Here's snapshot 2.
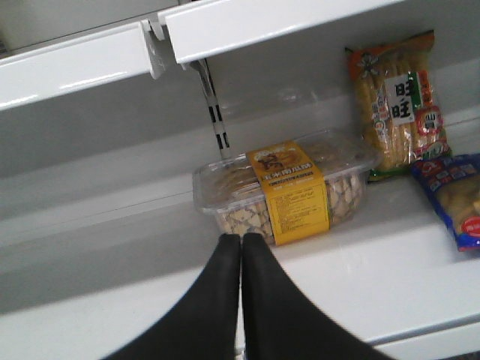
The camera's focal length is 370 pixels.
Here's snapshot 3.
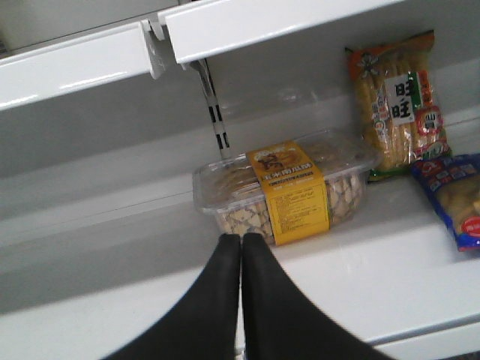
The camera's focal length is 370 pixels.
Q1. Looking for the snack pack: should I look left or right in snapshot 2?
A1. right

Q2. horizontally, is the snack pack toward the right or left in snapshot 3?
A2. right

